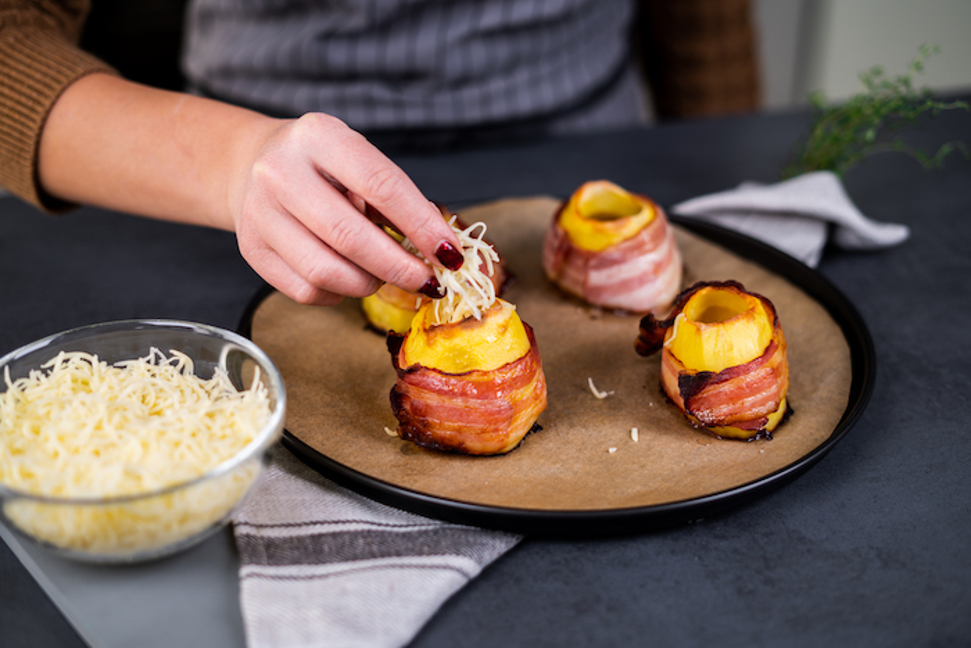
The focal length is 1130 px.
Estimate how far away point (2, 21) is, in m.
0.649
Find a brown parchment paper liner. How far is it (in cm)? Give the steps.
Location: (573, 414)
Opposite edges: (286, 385), (848, 397)
Apparent span = √((848 − 286)² + (397 − 385)²) = 562 px
Real span ≈ 27.8 cm
Depth = focal length × real span / apparent span = 1130 × 27.8 / 562 = 55.9 cm
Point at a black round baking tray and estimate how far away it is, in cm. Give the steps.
Location: (655, 511)
Opposite edges: (328, 478), (871, 355)
Apparent span = √((871 − 328)² + (478 − 355)²) = 557 px
Real span ≈ 24.1 cm
Depth = focal length × real span / apparent span = 1130 × 24.1 / 557 = 48.9 cm
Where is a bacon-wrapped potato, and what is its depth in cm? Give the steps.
Location: (722, 360)
Opposite edges: (680, 294), (770, 435)
Apparent span = √((770 − 680)² + (435 − 294)²) = 167 px
Real span ≈ 7.9 cm
Depth = focal length × real span / apparent span = 1130 × 7.9 / 167 = 53.5 cm
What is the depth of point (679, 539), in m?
0.490
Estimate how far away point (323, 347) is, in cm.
60.5
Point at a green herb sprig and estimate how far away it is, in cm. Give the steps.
Location: (871, 122)
Opposite edges: (783, 171), (963, 101)
Apparent span = √((963 − 783)² + (171 − 101)²) = 193 px
Real span ≈ 12.9 cm
Depth = focal length × real span / apparent span = 1130 × 12.9 / 193 = 75.5 cm
